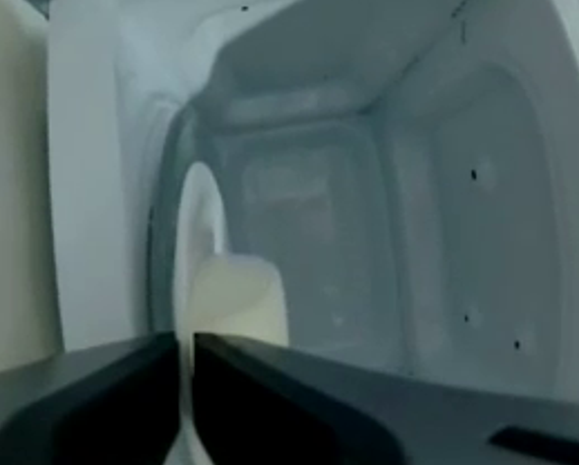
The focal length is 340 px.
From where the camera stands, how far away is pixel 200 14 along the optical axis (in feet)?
0.386

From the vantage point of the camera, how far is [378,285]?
35.2cm

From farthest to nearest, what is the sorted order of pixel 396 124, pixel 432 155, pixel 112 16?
pixel 396 124
pixel 432 155
pixel 112 16

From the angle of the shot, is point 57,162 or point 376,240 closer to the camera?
point 57,162

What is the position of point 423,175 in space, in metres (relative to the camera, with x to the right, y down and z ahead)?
(0.111, -0.043, 0.277)

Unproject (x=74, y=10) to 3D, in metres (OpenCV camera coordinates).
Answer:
(-0.077, -0.083, 0.091)

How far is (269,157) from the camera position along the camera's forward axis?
0.342 m

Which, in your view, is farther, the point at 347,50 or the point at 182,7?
the point at 347,50

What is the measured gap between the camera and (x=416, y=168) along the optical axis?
0.285 meters

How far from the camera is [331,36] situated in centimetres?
20.0

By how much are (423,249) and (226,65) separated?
22.0cm

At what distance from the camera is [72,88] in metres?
0.095

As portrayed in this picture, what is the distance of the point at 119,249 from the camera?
101 mm

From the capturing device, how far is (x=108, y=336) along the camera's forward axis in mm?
111

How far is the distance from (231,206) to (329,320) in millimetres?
152

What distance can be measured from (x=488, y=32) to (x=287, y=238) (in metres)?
0.247

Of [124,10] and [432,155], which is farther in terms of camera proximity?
[432,155]

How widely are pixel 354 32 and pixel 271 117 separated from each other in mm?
144

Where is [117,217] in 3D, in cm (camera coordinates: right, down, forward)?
(-5.5, -0.3, 10.0)

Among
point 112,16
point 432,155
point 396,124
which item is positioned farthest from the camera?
point 396,124

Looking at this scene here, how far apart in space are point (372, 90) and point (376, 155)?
0.071 meters

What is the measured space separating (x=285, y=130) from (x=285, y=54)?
0.128m

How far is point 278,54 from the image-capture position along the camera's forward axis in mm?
217
